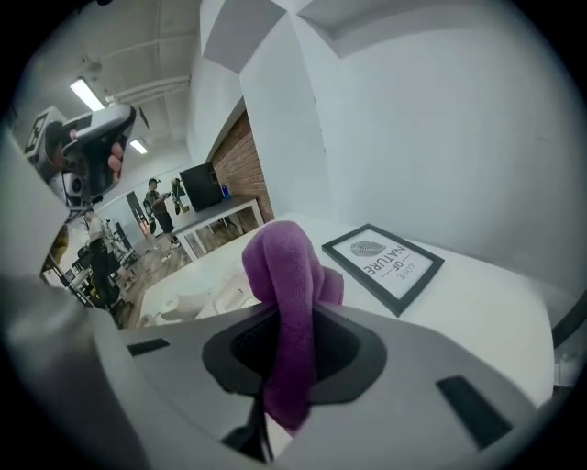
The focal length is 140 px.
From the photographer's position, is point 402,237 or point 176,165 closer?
point 402,237

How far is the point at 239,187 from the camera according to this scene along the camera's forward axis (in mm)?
1641

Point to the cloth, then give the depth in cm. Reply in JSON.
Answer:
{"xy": [285, 266], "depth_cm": 9.0}

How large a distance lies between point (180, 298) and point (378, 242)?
42.3 centimetres

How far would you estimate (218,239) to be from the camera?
2.507m

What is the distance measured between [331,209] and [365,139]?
0.220 metres

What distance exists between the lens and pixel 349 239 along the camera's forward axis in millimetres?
321

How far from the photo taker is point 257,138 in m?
0.556

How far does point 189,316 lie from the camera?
197 millimetres

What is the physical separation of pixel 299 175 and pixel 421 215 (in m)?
0.381

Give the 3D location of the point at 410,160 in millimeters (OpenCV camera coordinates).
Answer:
(226, -142, 208)

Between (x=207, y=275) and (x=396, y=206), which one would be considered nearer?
(x=396, y=206)

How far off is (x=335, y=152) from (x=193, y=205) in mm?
1688

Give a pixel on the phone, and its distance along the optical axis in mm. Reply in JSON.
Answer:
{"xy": [187, 301], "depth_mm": 209}

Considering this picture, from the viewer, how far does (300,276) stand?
9.0cm

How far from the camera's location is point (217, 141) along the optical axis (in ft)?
4.198

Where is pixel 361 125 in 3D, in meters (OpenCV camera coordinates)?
(0.146, -0.237, 0.244)

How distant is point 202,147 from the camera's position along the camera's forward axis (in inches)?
70.61

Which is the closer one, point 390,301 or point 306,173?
point 390,301
